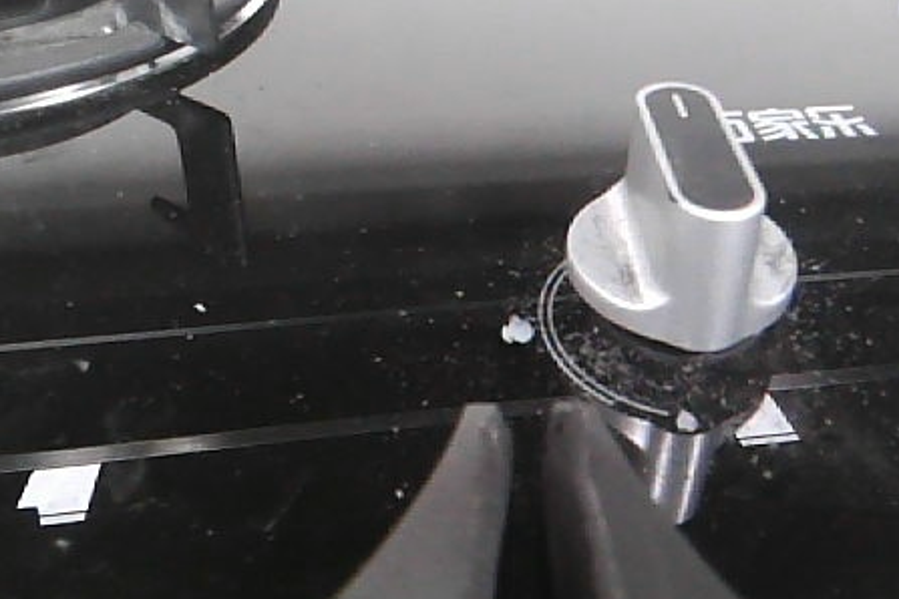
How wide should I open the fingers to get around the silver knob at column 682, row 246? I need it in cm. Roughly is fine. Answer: My estimate is 4 cm.
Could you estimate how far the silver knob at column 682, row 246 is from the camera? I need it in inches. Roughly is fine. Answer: It's 6 in away.
